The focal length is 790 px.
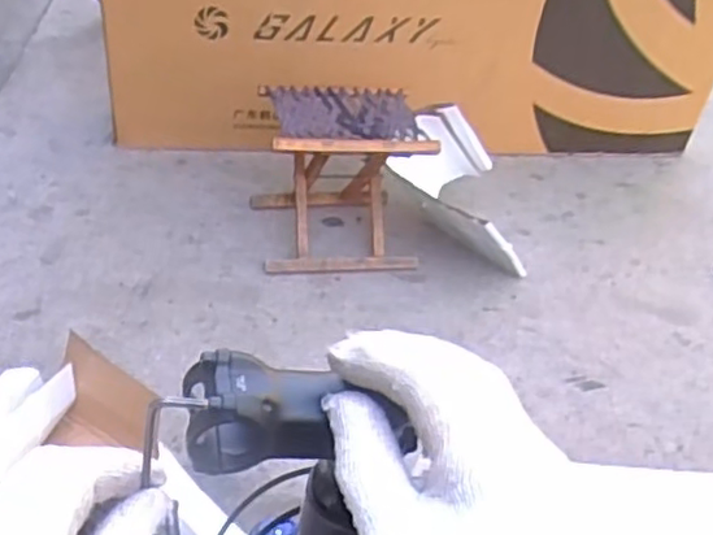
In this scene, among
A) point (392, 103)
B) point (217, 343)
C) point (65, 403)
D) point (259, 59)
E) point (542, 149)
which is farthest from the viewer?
point (542, 149)

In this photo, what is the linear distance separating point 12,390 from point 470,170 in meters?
0.963

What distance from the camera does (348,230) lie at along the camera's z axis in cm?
162.4

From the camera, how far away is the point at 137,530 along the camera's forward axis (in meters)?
0.369

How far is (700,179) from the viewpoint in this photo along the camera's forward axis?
188.7 cm

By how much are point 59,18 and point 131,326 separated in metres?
1.254

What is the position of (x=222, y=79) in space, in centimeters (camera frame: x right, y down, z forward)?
(-28.4, -39.8, 165.9)

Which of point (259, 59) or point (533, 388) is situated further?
point (259, 59)

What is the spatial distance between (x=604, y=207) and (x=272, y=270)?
0.766 m

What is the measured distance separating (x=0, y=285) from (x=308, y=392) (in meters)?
1.174

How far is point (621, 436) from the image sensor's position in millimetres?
1295

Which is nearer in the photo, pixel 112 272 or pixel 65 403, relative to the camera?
pixel 65 403

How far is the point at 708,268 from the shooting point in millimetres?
1611

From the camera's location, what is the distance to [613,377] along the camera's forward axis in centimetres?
138.4

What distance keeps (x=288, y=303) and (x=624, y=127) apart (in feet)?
3.036

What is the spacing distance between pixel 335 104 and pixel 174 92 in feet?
1.352

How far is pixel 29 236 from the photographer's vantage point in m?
1.478

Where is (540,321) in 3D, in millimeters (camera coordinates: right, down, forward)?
(333, 98, 1449)

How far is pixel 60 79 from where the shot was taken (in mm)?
1904

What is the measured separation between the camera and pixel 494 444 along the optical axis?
0.329 metres

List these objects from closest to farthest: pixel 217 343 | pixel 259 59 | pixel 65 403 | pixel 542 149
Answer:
pixel 65 403, pixel 217 343, pixel 259 59, pixel 542 149

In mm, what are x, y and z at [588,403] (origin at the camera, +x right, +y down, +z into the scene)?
(387, 227, 1342)

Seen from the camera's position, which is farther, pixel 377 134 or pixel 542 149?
pixel 542 149
